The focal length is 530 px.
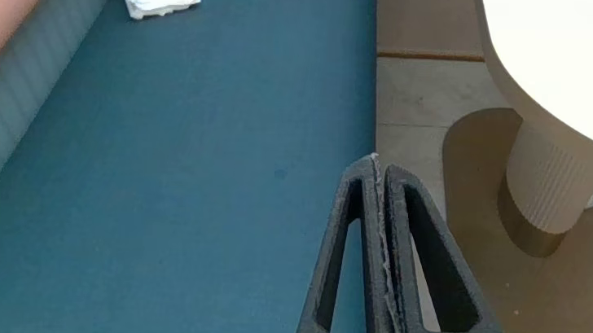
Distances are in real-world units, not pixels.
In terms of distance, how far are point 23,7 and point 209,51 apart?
0.933ft

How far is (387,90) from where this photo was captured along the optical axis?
1.501 m

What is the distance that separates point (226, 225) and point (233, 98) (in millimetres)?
250

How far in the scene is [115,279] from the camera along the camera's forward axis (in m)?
0.633

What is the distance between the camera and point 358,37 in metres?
0.952

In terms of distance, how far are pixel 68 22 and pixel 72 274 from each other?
0.512 m

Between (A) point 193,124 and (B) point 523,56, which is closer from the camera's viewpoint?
(B) point 523,56

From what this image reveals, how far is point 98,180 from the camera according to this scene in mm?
745

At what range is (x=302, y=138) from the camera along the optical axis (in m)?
0.778

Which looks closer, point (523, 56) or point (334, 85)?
point (523, 56)

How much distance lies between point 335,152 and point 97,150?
0.344 meters

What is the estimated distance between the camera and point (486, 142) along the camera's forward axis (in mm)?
1327

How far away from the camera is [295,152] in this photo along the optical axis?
75.7 centimetres

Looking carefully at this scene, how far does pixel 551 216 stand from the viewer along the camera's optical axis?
0.993 meters

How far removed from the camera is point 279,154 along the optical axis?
2.481ft

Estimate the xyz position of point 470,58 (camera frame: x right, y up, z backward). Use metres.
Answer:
(0.522, 0.324, -1.578)

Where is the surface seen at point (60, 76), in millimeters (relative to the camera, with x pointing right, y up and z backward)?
(-392, 149, -919)

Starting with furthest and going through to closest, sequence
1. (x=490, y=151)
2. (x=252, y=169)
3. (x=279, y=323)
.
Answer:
1. (x=490, y=151)
2. (x=252, y=169)
3. (x=279, y=323)

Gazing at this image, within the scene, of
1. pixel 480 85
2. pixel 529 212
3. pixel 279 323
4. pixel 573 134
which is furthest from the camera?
pixel 480 85

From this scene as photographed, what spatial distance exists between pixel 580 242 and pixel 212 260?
863 millimetres

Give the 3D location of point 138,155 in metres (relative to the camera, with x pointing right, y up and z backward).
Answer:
(-0.222, 0.014, -0.771)

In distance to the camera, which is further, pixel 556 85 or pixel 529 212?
pixel 529 212

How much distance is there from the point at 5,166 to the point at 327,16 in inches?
23.16
